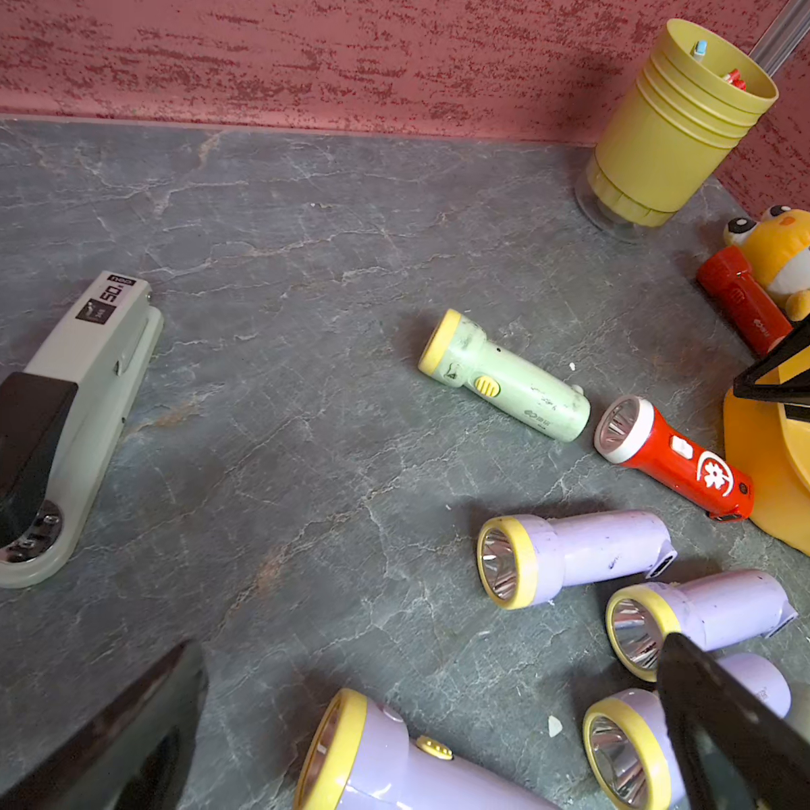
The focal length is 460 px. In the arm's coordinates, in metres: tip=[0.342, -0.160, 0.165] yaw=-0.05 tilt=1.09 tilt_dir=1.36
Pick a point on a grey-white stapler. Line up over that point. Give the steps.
Grey-white stapler: pixel (47, 434)
Where the gripper would land: (345, 695)
Error right in the picture ≈ -0.132 m
Error up in the picture ≈ 0.081 m
Picture right, in the arm's axes = (cos(yaw), sin(yaw)) = (cos(-0.05), sin(-0.05)) = (0.999, -0.050)
Picture up, in the arm's axes = (-sin(yaw), cos(yaw)) = (0.050, 0.999)
Move = error right * picture right + error up * picture up = -0.132 * (0.999, -0.050) + 0.081 * (0.050, 0.999) = (-0.128, 0.088) m
New position = tip + move = (0.342, -0.160) + (-0.128, 0.088) = (0.214, -0.072) m
Length of the move = sqrt((-0.128)^2 + 0.088^2) = 0.155 m
Already lined up (within 0.02 m)? 0.155 >= 0.02, so no
